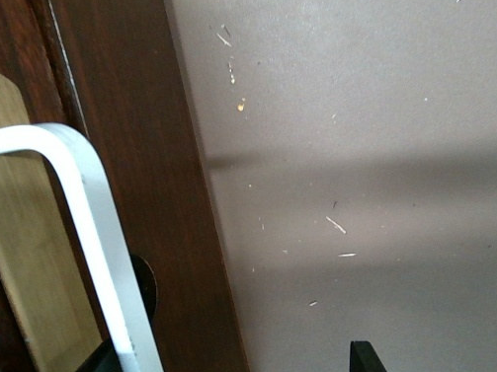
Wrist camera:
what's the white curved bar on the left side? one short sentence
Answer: It looks like a white handle, bent at a rounded corner.
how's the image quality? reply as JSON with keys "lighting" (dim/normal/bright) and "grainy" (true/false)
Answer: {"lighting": "dim", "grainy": true}
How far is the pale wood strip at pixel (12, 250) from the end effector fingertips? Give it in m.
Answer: 0.095 m
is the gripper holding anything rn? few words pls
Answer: nothing visible in its grip
